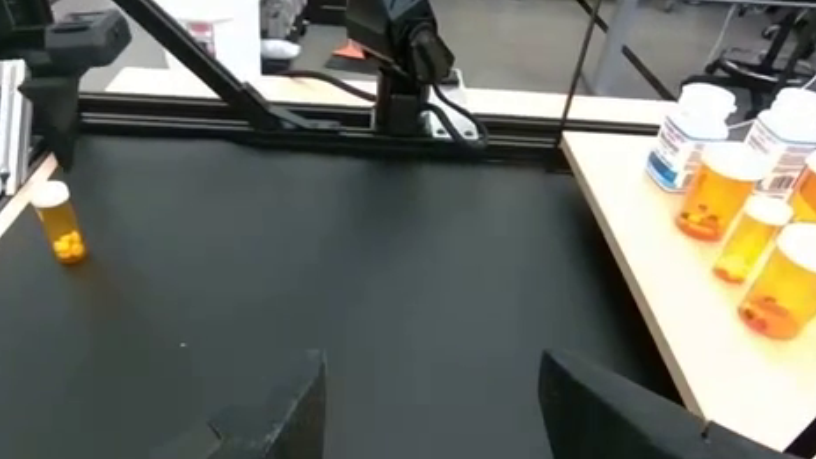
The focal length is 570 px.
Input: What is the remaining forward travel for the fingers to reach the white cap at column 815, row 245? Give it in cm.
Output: That'd be 23.3 cm.
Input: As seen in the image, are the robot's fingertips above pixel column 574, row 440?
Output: Yes.
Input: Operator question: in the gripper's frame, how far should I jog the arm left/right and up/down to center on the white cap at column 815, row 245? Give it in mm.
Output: Go 257 mm to the right and 49 mm down.
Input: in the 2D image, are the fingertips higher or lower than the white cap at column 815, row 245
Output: The fingertips are lower in the 2D image.
